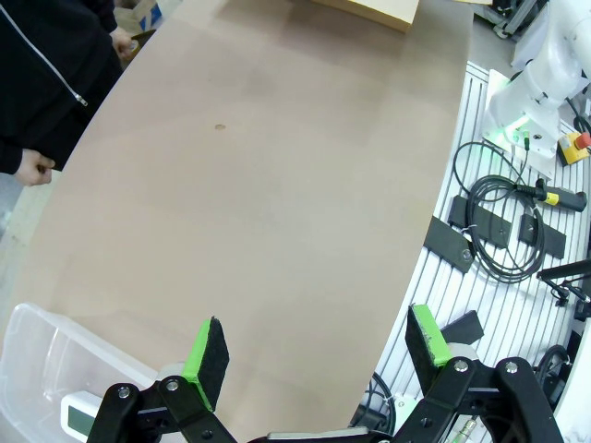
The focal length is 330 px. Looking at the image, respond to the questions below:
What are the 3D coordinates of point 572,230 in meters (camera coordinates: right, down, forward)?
(0.699, 0.015, 0.630)

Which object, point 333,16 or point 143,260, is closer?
point 143,260

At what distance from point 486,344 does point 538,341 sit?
6.31 inches

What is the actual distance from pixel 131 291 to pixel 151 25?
1.84m

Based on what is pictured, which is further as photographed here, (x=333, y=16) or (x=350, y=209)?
(x=333, y=16)

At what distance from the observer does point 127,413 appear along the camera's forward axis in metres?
0.08

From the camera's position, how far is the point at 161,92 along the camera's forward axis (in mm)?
517

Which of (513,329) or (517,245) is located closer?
(513,329)

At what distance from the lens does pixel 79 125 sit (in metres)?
0.61

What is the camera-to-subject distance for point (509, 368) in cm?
8.4

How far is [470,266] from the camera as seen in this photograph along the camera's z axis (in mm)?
600

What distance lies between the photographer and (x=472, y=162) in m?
0.67

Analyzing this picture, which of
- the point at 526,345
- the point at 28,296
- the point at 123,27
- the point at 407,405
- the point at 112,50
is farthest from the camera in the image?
the point at 123,27

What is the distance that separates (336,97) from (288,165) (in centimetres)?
14.8

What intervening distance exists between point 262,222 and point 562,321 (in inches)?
28.97

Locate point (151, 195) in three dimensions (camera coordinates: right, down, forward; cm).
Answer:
(-21.7, -4.4, 47.6)

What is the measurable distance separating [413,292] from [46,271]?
0.66m

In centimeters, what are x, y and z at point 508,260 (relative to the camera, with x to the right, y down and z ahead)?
(46.0, 7.9, 61.5)

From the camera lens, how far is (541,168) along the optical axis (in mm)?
657

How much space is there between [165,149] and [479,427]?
0.79 metres

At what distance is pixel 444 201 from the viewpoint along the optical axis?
64.1 centimetres

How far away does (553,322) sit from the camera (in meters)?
0.59

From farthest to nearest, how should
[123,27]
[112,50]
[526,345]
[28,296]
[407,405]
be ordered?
[123,27], [112,50], [526,345], [407,405], [28,296]
